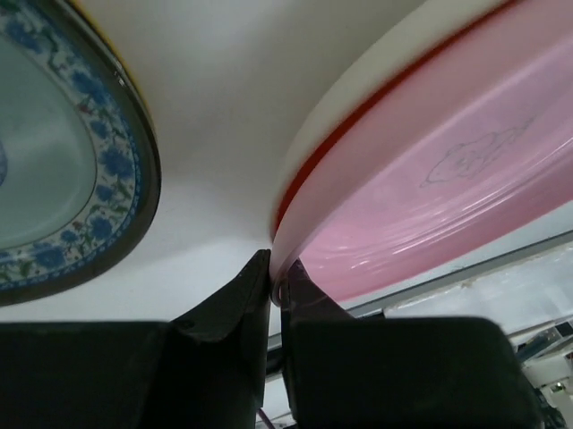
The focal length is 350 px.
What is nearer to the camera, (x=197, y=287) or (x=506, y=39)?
(x=506, y=39)

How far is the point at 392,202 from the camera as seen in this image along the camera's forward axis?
176 mm

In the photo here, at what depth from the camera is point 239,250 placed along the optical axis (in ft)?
0.68

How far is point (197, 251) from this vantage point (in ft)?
0.64

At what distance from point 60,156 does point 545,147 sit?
216 mm

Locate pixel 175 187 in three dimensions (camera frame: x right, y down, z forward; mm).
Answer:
(-50, -14, 152)

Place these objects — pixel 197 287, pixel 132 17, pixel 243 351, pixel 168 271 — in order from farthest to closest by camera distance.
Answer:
1. pixel 197 287
2. pixel 168 271
3. pixel 132 17
4. pixel 243 351

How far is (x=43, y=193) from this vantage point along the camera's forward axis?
12.5 cm

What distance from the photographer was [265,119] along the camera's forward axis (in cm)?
13.7

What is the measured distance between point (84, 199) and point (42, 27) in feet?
0.21

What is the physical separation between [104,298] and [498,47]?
223 millimetres

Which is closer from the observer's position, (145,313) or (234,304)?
(234,304)

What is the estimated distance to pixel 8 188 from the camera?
12.0 cm

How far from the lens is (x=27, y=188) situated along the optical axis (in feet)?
0.40

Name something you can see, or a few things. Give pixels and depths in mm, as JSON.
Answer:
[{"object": "plate", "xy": [448, 188], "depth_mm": 180}]

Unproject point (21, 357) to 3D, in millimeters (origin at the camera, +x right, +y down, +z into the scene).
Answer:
(-25, 13, 32)

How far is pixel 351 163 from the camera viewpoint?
101mm

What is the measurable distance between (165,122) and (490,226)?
0.647ft
